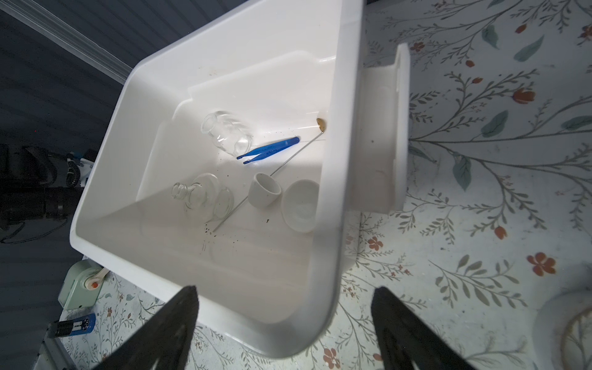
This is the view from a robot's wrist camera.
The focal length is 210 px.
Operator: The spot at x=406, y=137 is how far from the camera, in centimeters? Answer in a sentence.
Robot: The spot at x=406, y=137 sits about 10.7 centimeters away.
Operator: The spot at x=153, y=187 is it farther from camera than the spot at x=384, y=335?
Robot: Yep.
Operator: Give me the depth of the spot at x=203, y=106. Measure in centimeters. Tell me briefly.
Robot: Somewhere near 33.6 centimeters.
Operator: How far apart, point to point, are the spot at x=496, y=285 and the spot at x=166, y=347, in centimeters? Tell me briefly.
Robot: Straight line: 25.2 centimeters.
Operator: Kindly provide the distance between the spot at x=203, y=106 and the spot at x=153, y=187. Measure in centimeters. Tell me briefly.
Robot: Somewhere around 14.1 centimeters.
